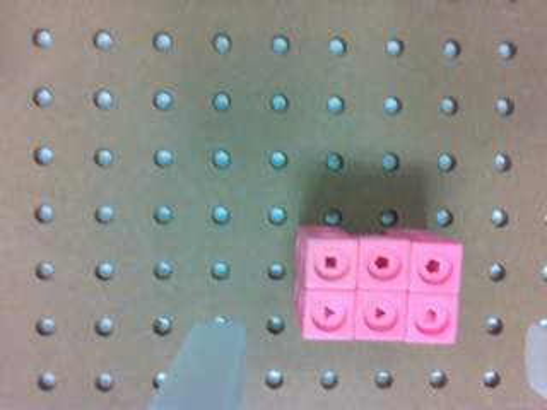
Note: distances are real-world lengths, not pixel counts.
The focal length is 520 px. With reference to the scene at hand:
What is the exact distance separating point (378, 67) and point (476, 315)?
0.400ft

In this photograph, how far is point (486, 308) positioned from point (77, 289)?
0.185m

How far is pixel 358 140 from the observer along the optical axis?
23.5 cm

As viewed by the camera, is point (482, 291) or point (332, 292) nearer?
point (332, 292)

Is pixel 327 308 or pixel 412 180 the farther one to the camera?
pixel 412 180

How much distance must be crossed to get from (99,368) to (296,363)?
0.290 feet

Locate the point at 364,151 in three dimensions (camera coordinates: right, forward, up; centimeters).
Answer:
(4.0, 23.5, 2.4)

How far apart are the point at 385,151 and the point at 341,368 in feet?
0.333

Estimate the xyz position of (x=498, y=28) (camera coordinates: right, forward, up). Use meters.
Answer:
(0.099, 0.235, 0.078)

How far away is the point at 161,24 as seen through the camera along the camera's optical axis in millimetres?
227

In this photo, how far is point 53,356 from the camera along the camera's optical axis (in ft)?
0.771

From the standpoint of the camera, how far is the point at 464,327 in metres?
0.244

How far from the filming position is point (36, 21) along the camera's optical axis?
225 millimetres

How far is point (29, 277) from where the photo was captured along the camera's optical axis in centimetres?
23.2

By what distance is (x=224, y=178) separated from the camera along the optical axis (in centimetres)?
23.3

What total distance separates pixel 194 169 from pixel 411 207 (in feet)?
0.326

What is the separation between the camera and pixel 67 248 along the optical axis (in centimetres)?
23.2

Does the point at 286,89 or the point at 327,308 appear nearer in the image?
the point at 327,308

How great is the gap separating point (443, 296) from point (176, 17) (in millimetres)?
159

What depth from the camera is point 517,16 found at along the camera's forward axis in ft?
0.771

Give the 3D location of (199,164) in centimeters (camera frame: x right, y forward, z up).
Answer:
(-3.4, 23.2, 1.7)
